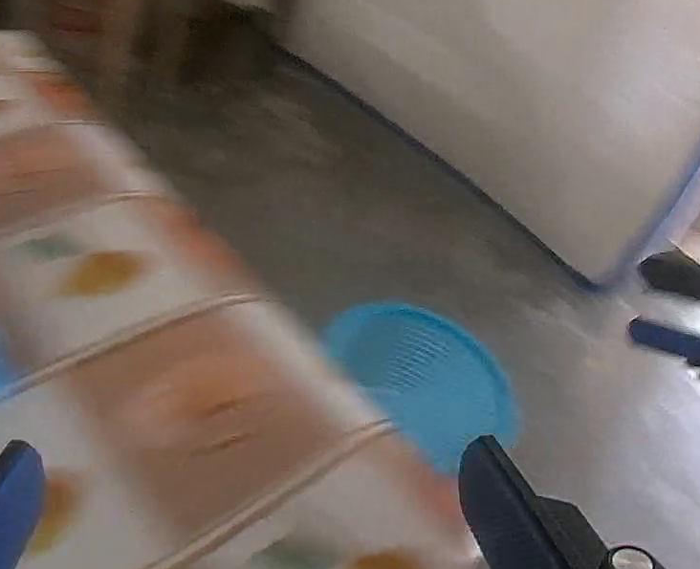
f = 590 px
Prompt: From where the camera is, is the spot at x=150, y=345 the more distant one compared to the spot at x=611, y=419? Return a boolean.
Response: False

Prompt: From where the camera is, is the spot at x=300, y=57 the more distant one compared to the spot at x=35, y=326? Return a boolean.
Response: True

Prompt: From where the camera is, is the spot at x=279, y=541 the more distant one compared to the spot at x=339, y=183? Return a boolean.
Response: False

